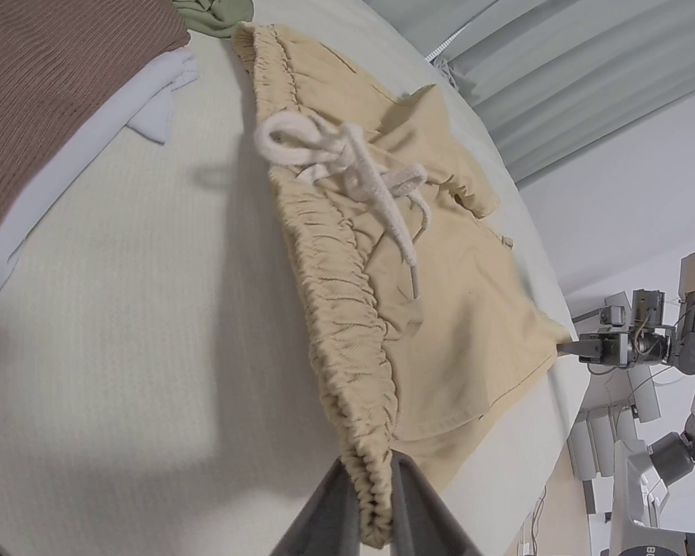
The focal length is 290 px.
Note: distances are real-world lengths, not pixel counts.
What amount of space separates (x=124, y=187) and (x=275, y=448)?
123 millimetres

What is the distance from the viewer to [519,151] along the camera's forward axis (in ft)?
5.490

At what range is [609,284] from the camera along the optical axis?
1.833 metres

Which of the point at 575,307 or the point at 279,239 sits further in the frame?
the point at 575,307

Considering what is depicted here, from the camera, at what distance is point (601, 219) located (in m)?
1.578

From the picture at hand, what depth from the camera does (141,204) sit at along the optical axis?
0.106 metres

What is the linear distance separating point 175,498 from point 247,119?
199 mm

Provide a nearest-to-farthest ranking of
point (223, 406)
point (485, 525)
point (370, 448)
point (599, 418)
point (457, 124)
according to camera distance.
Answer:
point (370, 448), point (223, 406), point (485, 525), point (457, 124), point (599, 418)

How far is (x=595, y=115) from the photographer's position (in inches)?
52.51

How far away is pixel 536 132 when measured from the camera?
1521 millimetres

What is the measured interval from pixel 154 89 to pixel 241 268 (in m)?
0.101

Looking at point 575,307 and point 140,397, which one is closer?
point 140,397

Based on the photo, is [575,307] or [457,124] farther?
[575,307]

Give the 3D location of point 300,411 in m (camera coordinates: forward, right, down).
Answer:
(0.114, -0.020, 0.056)

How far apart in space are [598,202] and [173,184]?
2399 mm

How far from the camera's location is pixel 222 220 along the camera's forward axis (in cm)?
13.0

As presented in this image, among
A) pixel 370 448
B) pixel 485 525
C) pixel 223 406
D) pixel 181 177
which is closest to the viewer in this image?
pixel 370 448

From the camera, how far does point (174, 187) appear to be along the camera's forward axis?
0.119m

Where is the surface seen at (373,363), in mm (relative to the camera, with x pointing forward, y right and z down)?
(103, 9, 32)

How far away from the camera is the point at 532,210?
190.2cm

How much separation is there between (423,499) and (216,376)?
81mm

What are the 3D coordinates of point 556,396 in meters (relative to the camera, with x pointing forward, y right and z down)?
(0.394, 0.357, 0.197)

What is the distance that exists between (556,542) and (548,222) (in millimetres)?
2210
